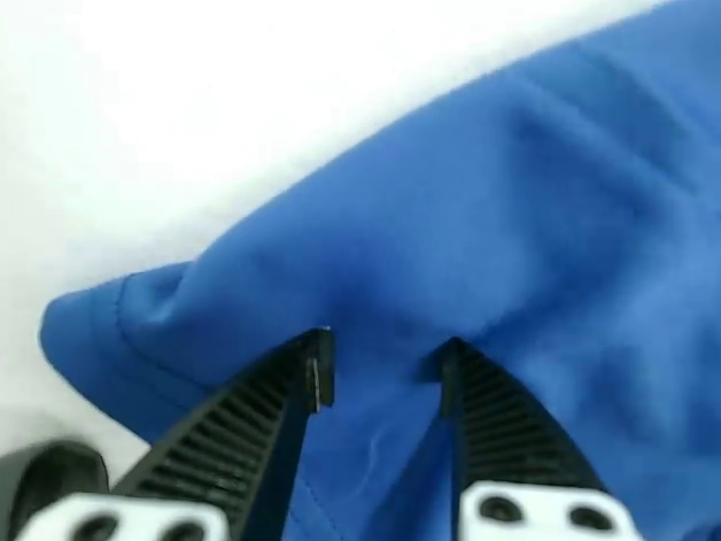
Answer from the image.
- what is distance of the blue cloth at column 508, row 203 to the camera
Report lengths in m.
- About 0.124 meters
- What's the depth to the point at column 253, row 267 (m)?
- About 0.118 meters
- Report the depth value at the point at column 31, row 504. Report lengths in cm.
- About 13.7 centimeters
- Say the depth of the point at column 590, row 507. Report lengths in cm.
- About 7.5 centimeters
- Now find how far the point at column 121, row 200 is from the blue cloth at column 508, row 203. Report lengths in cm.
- About 9.1 centimeters
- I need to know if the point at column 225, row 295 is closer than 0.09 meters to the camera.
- Nope
